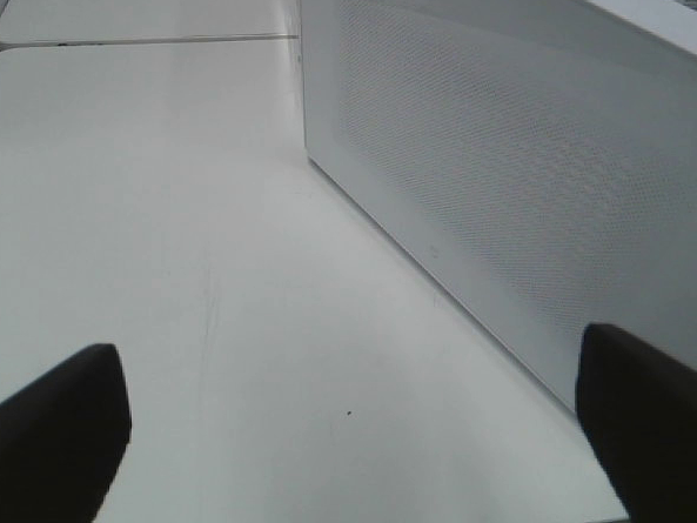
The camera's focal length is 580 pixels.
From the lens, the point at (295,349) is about 0.42 m away.
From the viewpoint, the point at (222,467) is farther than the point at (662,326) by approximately 0.08 m.
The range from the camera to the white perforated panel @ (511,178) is 0.33 m.
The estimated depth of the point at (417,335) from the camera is 0.43 m.
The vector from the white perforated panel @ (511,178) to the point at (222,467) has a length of 0.25 m.
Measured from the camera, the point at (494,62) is 0.30 m away.
